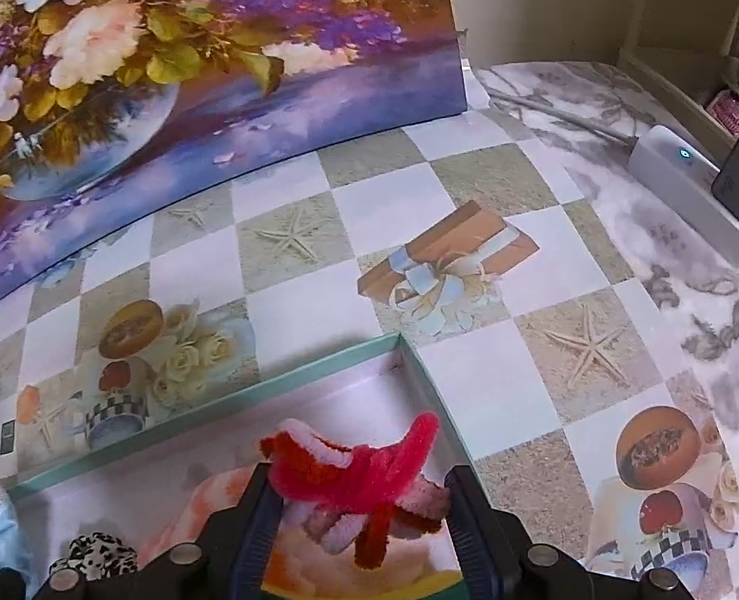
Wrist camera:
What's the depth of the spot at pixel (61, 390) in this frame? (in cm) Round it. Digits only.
23

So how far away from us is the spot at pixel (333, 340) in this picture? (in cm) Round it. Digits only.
22

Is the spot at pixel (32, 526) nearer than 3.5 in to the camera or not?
No.

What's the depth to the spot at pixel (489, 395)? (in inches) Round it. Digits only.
8

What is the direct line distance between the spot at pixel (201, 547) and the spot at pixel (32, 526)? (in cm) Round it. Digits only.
22

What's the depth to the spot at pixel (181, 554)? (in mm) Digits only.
66

